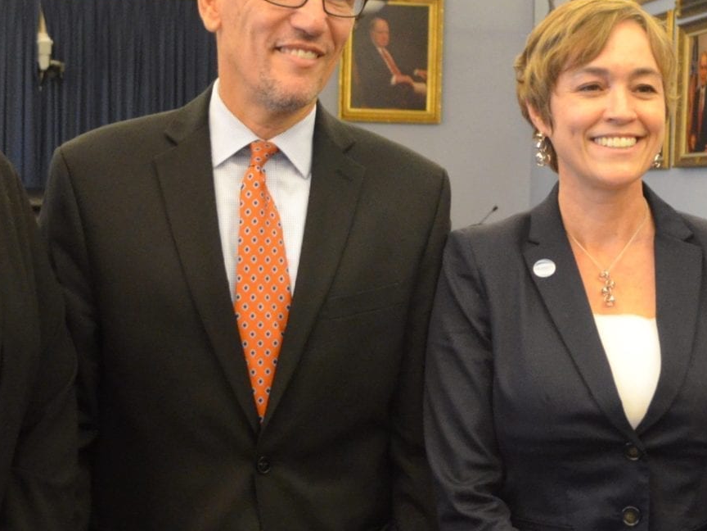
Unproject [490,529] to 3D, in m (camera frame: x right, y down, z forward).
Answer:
(0.19, 0.37, 2.08)

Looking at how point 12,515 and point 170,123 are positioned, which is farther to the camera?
point 170,123

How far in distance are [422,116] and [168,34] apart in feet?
7.12

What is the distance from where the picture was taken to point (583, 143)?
2189 mm

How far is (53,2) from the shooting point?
469 inches

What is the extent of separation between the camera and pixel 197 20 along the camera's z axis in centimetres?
1197

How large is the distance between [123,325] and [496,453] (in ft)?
1.89

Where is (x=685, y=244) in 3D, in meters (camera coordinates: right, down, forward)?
(0.50, -0.03, 2.23)

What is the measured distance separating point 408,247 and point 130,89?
33.0 feet

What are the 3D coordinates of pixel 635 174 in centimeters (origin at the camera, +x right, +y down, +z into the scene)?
(41, -13, 216)

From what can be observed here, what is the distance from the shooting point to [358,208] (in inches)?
88.6

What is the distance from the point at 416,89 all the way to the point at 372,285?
1003 cm

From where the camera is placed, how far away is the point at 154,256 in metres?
2.18

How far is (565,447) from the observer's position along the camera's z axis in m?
2.10

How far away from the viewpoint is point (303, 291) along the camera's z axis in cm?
216

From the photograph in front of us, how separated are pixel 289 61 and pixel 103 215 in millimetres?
359

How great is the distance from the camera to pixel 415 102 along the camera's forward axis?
12.1 meters

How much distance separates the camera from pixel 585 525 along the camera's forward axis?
6.85 ft

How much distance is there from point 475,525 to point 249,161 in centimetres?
65
